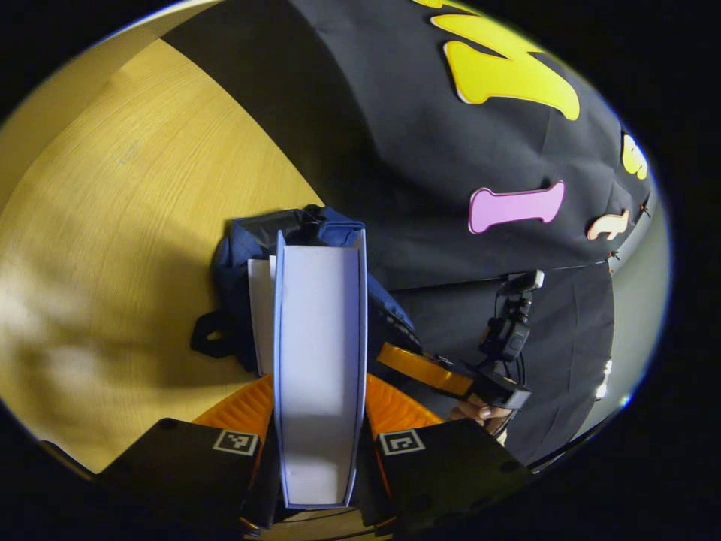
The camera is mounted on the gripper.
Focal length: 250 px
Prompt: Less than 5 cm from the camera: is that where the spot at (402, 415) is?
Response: Nope.

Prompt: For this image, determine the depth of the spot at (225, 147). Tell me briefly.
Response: Approximately 25.8 cm.

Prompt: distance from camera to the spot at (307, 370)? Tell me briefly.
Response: Maybe 9.8 cm.

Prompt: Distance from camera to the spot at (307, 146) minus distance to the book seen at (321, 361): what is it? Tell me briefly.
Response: By about 24.8 cm.

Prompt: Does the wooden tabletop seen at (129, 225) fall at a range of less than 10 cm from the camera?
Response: Nope.

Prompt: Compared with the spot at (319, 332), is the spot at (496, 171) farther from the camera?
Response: Yep.

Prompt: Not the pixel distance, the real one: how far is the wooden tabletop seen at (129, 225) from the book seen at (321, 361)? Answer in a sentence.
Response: I'd say 22.8 cm.

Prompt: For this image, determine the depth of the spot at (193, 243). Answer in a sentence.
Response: The camera is 24.1 cm from the spot at (193, 243).

